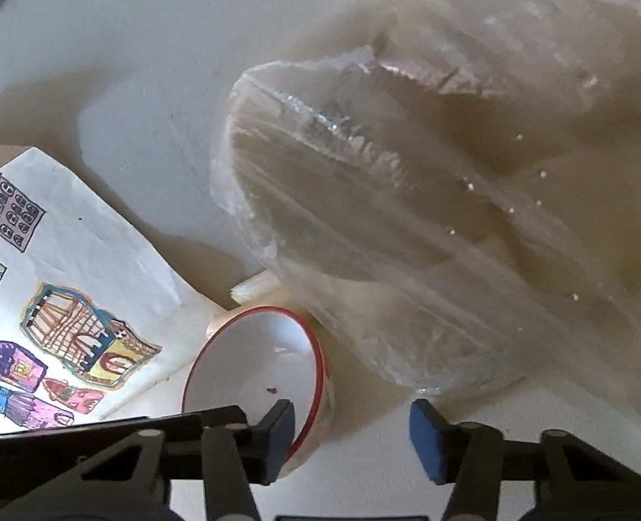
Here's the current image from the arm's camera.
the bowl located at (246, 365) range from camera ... 21.1 centimeters.
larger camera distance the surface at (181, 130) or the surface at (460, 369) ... The surface at (181, 130).
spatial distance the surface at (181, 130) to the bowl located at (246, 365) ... 12.9 centimeters.
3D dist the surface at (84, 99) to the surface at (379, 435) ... 21.2 centimeters.
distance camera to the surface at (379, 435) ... 17.0 centimeters.
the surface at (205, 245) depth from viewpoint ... 22.1 centimeters.
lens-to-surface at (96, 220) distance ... 19.1 centimeters.
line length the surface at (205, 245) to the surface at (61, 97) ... 11.9 centimeters.
